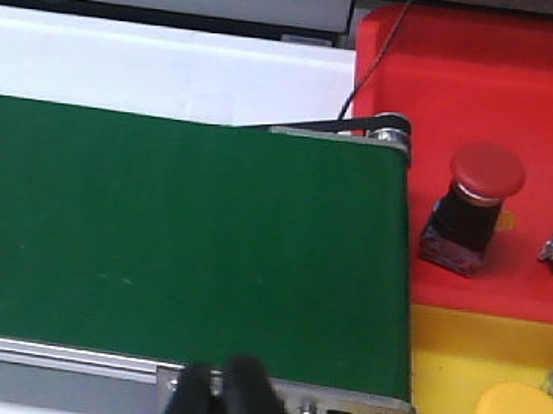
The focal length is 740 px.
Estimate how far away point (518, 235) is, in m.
0.456
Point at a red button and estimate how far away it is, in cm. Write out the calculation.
Pixel: (486, 169)
Edges: (454, 153), (522, 187)
Size in the image = sqrt((522 - 454)**2 + (187 - 153)**2) = 76 px
Actual size ~ 3.8 cm
Depth = focal length * actual size / size in the image = 740 * 3.8 / 76 = 37.0 cm
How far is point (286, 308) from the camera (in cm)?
34.2
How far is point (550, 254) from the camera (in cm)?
43.2
